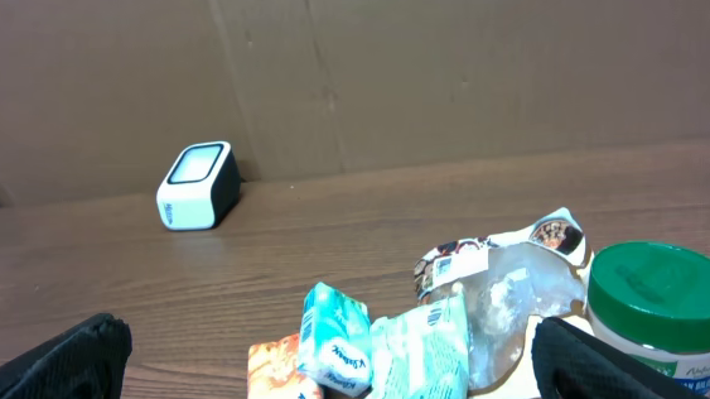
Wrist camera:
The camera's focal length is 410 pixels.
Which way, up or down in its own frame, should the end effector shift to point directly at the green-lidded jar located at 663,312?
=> down
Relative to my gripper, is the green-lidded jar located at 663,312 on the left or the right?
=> right
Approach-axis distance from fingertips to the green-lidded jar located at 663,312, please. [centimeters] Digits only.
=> 9.0
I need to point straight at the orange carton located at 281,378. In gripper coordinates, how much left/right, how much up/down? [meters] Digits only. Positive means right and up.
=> (-0.040, -0.169)
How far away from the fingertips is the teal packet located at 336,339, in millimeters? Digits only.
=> 209
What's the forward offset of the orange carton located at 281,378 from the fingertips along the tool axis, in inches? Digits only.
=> 5.2
